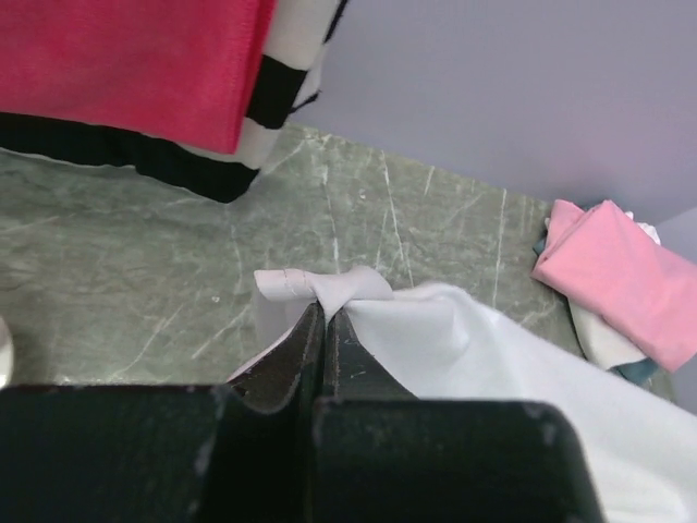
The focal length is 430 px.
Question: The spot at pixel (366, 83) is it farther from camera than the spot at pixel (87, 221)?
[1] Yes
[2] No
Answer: 1

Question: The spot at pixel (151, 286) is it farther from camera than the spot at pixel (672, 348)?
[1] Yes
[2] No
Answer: 2

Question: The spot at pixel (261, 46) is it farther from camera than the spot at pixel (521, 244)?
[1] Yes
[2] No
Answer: 2

